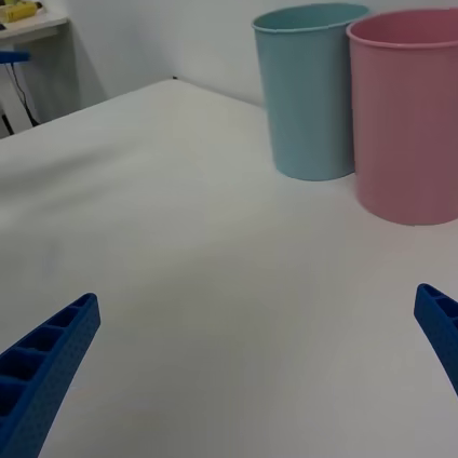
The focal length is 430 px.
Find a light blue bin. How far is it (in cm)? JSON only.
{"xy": [312, 92], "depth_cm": 55.6}
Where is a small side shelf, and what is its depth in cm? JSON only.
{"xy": [25, 24], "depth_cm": 163.3}
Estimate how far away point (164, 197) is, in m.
0.648
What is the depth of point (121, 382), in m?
0.388
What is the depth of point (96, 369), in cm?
40.3
